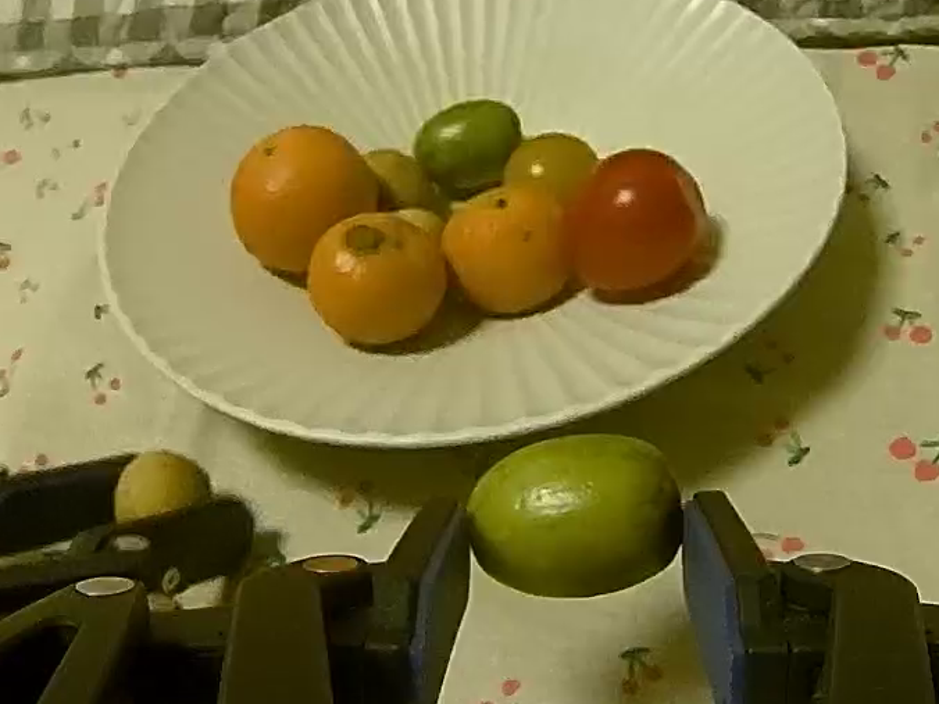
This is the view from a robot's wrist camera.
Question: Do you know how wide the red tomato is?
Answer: 3.6 cm.

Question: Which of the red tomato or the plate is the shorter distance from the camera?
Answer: The red tomato.

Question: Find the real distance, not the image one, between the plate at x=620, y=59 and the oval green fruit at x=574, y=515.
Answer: 22.5 cm.

